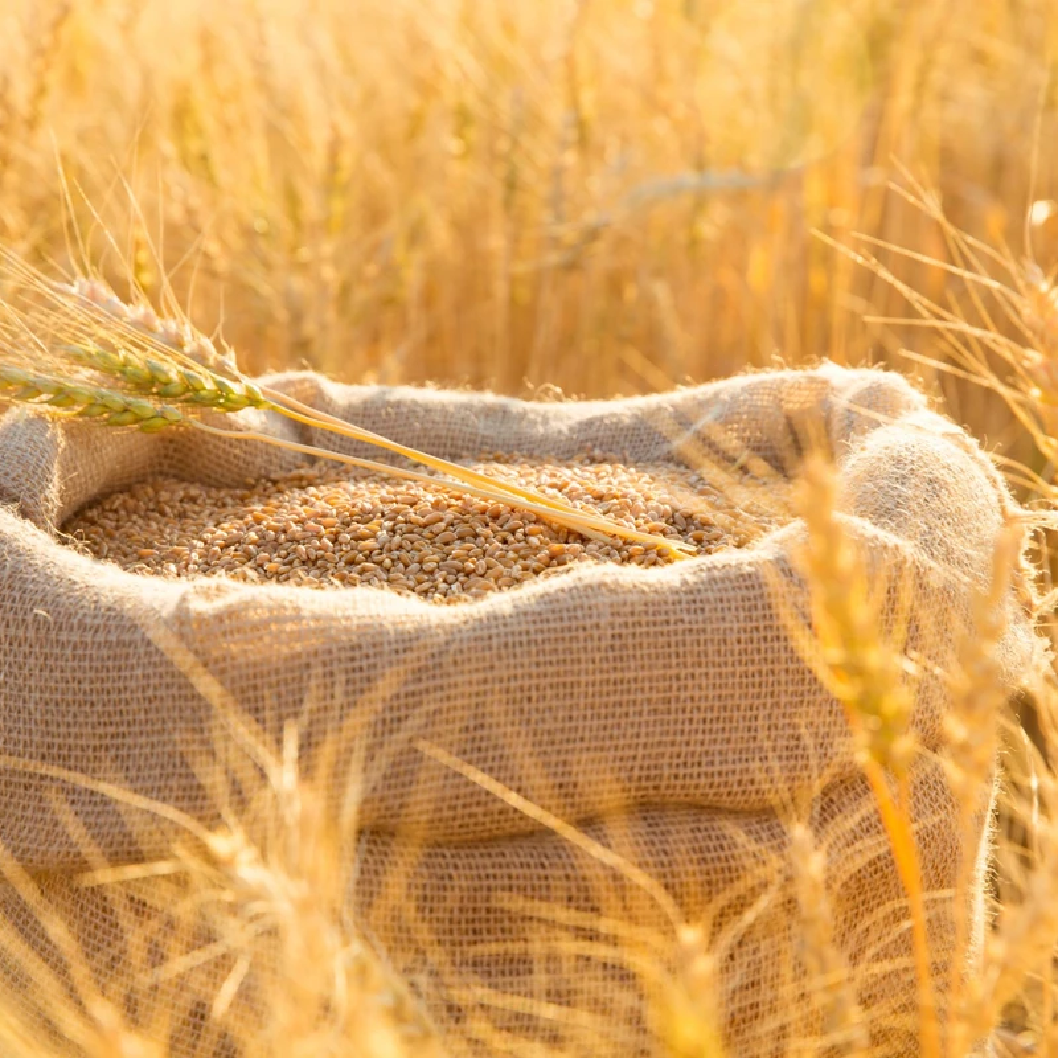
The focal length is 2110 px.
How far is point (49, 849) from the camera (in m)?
0.63
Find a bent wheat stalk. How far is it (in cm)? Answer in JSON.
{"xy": [167, 381], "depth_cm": 68.6}
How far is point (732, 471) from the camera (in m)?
0.77
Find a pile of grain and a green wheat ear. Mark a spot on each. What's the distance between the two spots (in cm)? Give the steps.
Pile of grain: pixel (402, 529), depth ≈ 71.8 cm
Green wheat ear: pixel (74, 398), depth ≈ 68.9 cm
Offset across the image ≈ 11.4 cm
Depth offset = 71.8 - 68.9 = 2.9 cm
Straight-line distance = √(offset across the image² + depth offset²) = √(11.4² + 2.9²) = 11.8 cm
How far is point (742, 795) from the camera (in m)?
0.62
